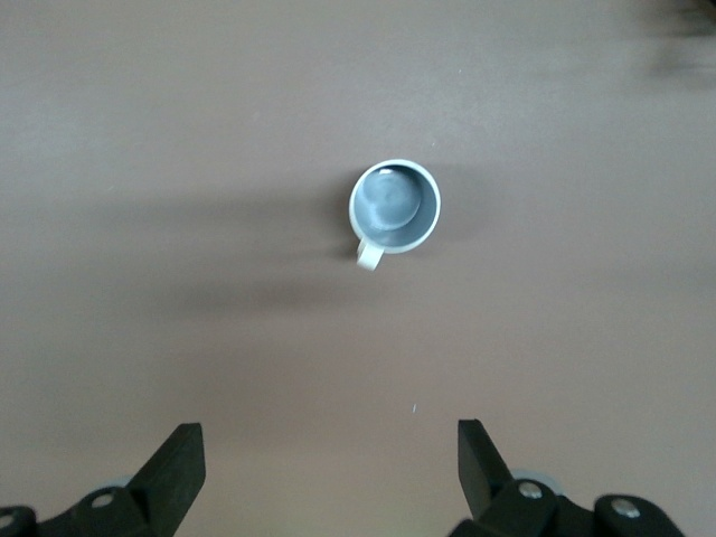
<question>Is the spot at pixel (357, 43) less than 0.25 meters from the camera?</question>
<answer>No.</answer>
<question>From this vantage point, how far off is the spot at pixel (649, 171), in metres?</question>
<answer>0.469</answer>
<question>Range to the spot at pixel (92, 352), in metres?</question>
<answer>0.537</answer>
